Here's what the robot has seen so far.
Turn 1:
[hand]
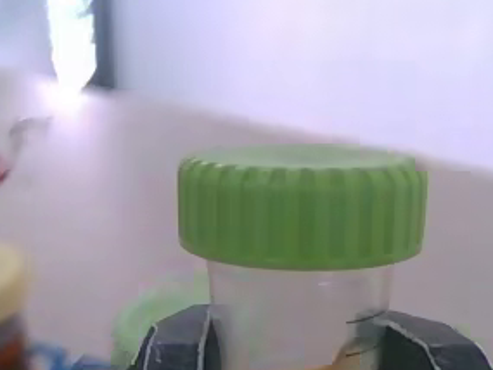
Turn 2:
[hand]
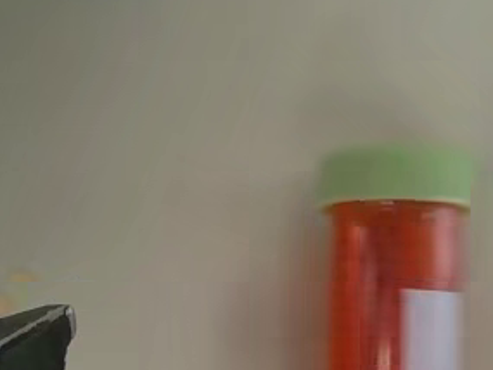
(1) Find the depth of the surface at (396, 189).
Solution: roughly 15.4 centimeters
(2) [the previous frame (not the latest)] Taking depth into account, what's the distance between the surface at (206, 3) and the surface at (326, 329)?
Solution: roughly 90.3 centimeters
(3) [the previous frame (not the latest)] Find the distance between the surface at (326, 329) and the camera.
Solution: roughly 8.9 centimeters
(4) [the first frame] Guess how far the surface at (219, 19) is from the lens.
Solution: roughly 95.2 centimeters
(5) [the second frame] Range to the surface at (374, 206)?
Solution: roughly 15.5 centimeters
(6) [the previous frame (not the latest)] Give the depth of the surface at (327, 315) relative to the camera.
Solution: roughly 8.8 centimeters
